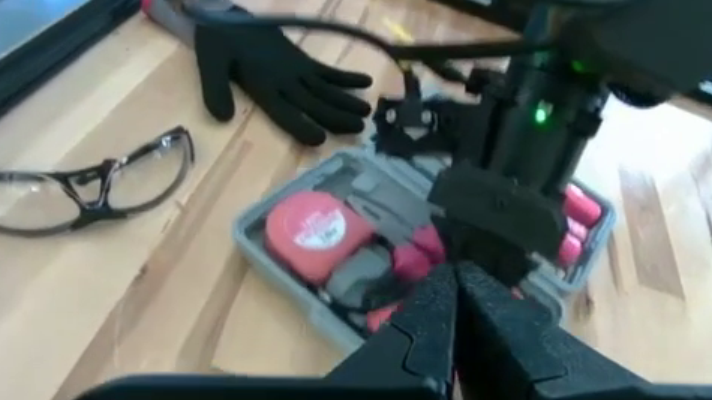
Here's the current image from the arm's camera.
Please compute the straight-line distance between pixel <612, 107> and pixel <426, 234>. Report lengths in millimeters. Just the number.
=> 360
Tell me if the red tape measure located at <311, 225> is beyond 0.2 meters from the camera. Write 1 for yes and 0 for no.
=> 1
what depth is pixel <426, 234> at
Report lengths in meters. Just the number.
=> 0.340
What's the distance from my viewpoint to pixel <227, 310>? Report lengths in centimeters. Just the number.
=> 29.7
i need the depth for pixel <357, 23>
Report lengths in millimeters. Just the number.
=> 548
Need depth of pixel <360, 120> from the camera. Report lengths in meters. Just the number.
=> 0.421
